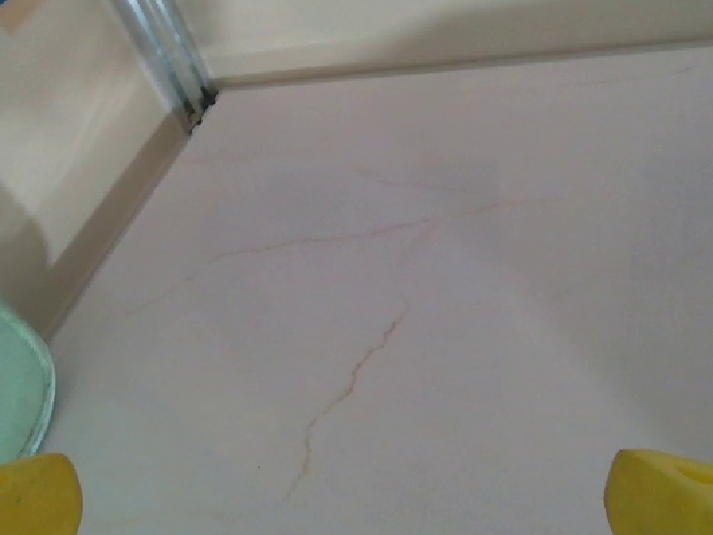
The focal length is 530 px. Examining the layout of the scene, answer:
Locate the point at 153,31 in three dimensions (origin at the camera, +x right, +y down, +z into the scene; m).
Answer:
(-0.175, -0.203, 0.450)

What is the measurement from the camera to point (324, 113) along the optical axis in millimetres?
405

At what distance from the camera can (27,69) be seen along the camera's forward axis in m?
0.36

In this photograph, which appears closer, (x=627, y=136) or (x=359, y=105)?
(x=627, y=136)

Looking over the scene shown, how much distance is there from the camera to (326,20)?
435 millimetres

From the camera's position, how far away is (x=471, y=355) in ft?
0.79

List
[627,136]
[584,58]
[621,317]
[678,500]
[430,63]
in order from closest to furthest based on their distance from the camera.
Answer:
[678,500] < [621,317] < [627,136] < [584,58] < [430,63]

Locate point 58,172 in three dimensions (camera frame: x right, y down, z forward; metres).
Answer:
(-0.226, -0.072, 0.389)

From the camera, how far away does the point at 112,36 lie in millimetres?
430

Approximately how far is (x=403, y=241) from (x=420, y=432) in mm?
113

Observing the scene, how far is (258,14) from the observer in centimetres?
44.6

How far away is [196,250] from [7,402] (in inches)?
5.40

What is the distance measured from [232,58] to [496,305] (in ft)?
1.18

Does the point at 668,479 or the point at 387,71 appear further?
the point at 387,71

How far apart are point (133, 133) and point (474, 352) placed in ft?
1.19

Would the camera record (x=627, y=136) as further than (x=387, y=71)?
No

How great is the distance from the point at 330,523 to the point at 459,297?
0.12 meters

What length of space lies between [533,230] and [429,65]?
0.716ft

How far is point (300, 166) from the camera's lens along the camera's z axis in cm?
36.8

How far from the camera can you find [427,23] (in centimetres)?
41.5

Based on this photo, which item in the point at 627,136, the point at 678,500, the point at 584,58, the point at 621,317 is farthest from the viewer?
the point at 584,58

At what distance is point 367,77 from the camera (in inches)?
16.79

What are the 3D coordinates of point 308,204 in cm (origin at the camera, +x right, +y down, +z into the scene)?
(-3.1, -4.0, 33.7)
